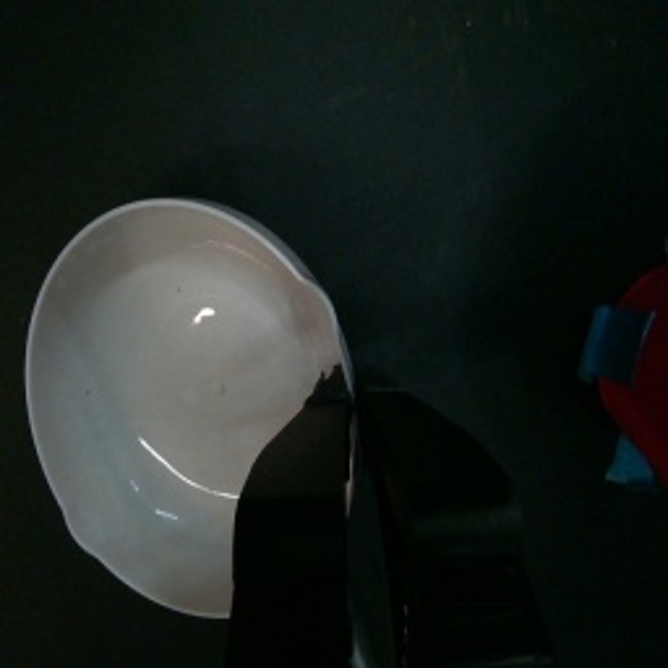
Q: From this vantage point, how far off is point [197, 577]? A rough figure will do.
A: 15 cm
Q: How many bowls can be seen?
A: There is one bowl.
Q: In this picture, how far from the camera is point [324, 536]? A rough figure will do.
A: 7 cm
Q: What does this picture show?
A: A black gripper is at the rim of a white bowl on a dark surface, with part of a red object with blue pieces on it at the right edge.
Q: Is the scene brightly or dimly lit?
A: Dimly lit
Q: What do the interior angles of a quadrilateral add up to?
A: 360 degrees
